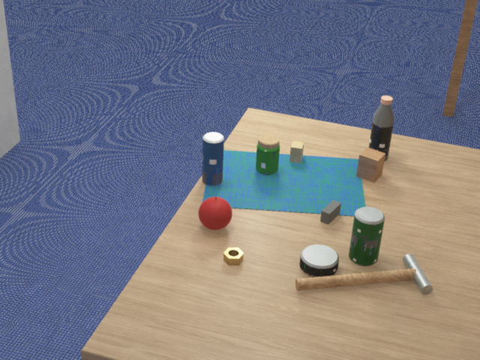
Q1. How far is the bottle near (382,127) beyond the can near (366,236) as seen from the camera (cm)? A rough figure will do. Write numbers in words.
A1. Thirty-eight centimetres

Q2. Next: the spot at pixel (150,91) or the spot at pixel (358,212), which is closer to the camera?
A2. The spot at pixel (358,212)

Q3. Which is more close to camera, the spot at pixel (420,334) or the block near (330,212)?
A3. The spot at pixel (420,334)

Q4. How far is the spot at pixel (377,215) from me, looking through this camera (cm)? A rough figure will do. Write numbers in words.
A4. One hundred seventy-one centimetres

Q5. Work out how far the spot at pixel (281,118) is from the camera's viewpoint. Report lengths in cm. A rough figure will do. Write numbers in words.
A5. Two hundred thirty-five centimetres

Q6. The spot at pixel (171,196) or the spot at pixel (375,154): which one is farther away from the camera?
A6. The spot at pixel (171,196)

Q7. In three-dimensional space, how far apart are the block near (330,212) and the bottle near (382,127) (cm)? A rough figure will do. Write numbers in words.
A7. Thirty-five centimetres

